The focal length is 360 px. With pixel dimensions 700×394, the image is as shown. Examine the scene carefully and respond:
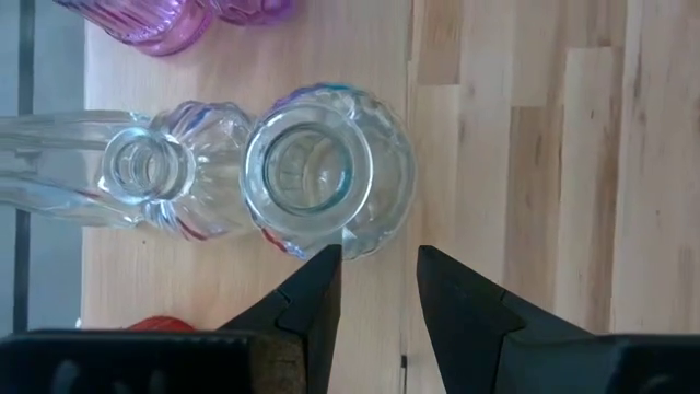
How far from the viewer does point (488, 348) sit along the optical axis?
64mm

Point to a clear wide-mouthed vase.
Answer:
[326, 173]

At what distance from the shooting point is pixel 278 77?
0.192 meters

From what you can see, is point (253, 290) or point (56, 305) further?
point (56, 305)

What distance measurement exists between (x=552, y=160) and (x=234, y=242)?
0.267 meters

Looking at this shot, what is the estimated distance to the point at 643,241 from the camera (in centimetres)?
29.1

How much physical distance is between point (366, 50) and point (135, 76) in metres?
0.138

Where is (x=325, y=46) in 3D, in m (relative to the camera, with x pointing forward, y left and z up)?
(0.187, 0.014, 0.081)

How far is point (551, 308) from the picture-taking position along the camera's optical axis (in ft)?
0.997

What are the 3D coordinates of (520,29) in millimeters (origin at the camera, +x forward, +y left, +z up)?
(307, -146, 149)

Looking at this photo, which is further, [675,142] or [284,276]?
[675,142]

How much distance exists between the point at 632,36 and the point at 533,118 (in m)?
0.101

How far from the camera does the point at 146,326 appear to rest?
200mm

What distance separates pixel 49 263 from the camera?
4.649ft

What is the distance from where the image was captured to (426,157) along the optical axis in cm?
32.2

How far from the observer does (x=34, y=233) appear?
4.677 feet

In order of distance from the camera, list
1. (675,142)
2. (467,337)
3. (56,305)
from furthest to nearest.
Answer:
(56,305)
(675,142)
(467,337)

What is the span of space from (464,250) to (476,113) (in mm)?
122
